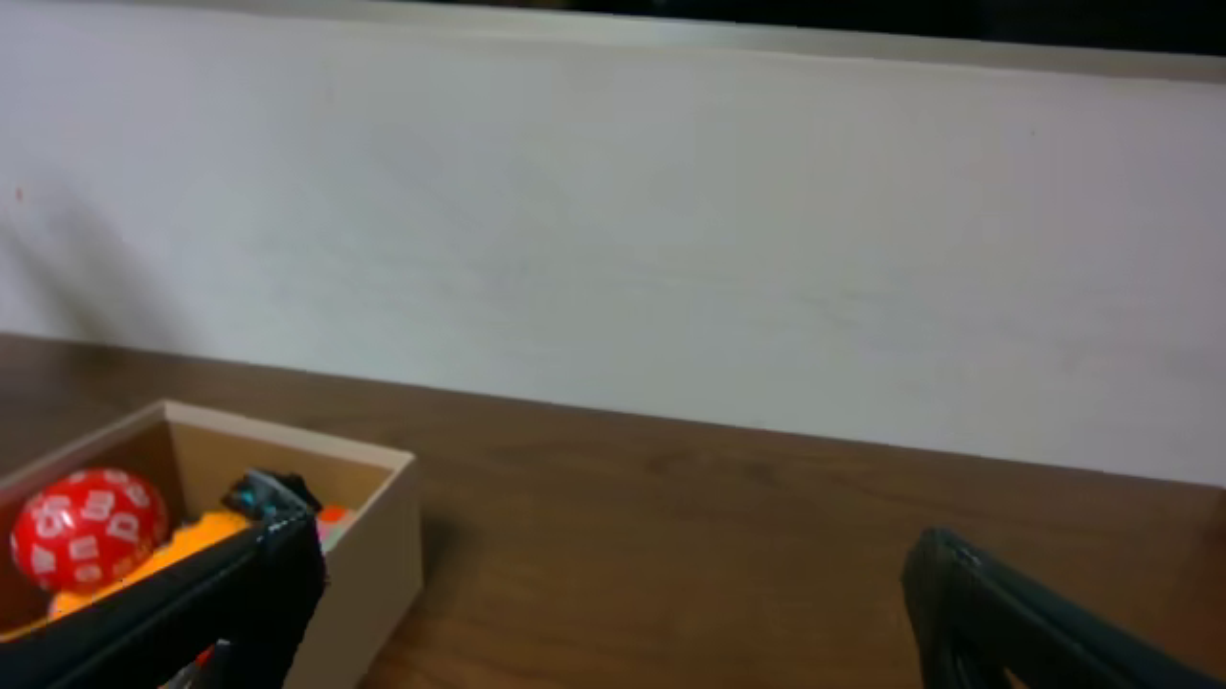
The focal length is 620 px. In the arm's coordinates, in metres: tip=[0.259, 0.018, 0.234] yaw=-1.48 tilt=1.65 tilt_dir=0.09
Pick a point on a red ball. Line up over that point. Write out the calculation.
Red ball: at (90, 523)
Spot straight below the gripper: below the image
Error right in the image ~ -0.259 m
Error up in the image ~ 0.180 m
Image right, in the arm's axes = (cos(yaw), sin(yaw)) = (cos(-1.48), sin(-1.48)) = (0.091, -0.996)
Image up, in the arm's axes = (-sin(yaw), cos(yaw)) = (0.996, 0.091)
Move = error right * image right + error up * image up = -0.259 * (0.091, -0.996) + 0.180 * (0.996, 0.091) = (0.156, 0.274) m
Target = tip + move = (0.259, 0.018) + (0.156, 0.274) = (0.415, 0.292) m
Length of the move = sqrt(0.156**2 + 0.274**2) = 0.315 m
Lined up before moving (within 0.02 m)? 0.315 >= 0.02, so no
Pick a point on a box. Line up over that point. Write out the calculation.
Box: at (188, 446)
Spot straight below the gripper: below the image
Error right in the image ~ -0.275 m
Error up in the image ~ 0.278 m
Image right, in the arm's axes = (cos(yaw), sin(yaw)) = (cos(-1.48), sin(-1.48)) = (0.091, -0.996)
Image up, in the arm's axes = (-sin(yaw), cos(yaw)) = (0.996, 0.091)
Move = error right * image right + error up * image up = -0.275 * (0.091, -0.996) + 0.278 * (0.996, 0.091) = (0.252, 0.299) m
Target = tip + move = (0.259, 0.018) + (0.252, 0.299) = (0.511, 0.317) m
Length of the move = sqrt(0.252**2 + 0.299**2) = 0.391 m
Lined up before moving (within 0.02 m)? 0.391 >= 0.02, so no
